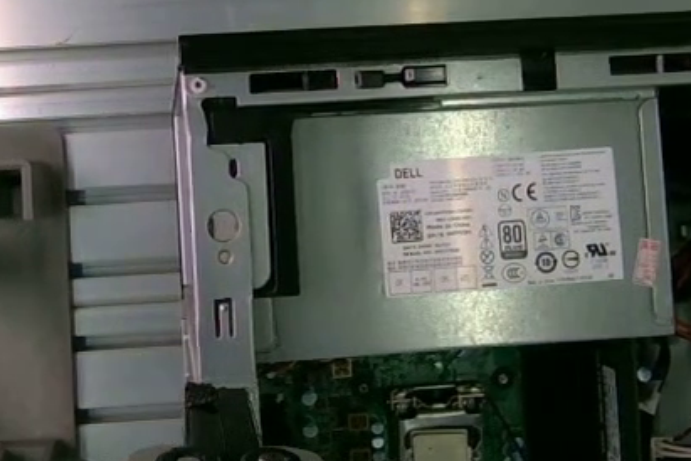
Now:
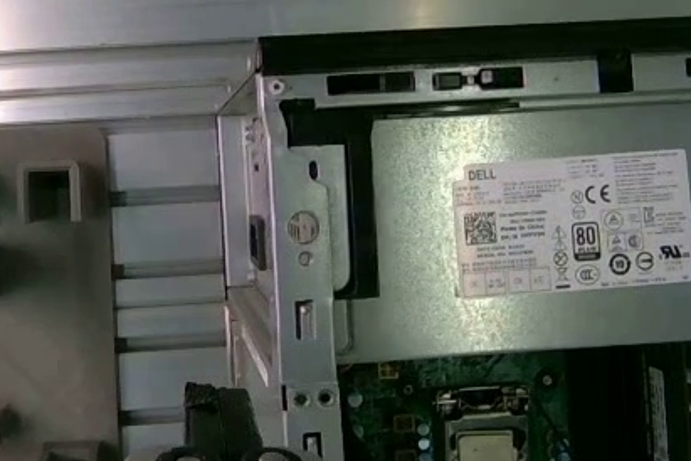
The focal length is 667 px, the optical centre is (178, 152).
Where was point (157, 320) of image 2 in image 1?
[114, 319]
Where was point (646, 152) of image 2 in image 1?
[573, 150]
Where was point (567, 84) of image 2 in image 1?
[491, 83]
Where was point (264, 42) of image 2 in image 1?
[184, 41]
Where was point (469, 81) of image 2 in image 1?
[392, 79]
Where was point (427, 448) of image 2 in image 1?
[382, 446]
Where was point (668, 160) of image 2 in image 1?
[594, 158]
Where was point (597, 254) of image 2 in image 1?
[524, 253]
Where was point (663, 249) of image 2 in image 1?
[589, 247]
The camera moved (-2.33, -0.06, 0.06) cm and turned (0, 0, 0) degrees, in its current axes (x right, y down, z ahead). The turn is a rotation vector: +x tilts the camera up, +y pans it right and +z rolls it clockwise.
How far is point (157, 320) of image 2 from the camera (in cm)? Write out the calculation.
Same point in image 1: (114, 319)
Lens distortion: small
Without the rotation = (114, 319) rotated by (0, 0, 0) degrees = (114, 319)
Shift in x = 114 - 157 = -43 px
Pixels from centre = 114 - 178 = -64 px
Depth = (focal length * move right - pixels from centre * move ahead) / shift = (667 * (-2.33) - (-64) * 0.06) / (-43) = (-1554.11 - (-3.84)) / (-43) = -1550.27 / (-43) = 36.1 cm
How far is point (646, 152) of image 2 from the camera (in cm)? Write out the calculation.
Same point in image 1: (573, 150)
Lens distortion: small
Without the rotation = (573, 150) rotated by (0, 0, 0) degrees = (573, 150)
Shift in x = 573 - 646 = -73 px
Pixels from centre = 573 - 178 = 395 px
Depth = (focal length * move right - pixels from centre * move ahead) / shift = (667 * (-2.33) - 395 * 0.06) / (-73) = (-1554.11 - 23.7) / (-73) = -1577.81 / (-73) = 21.6 cm
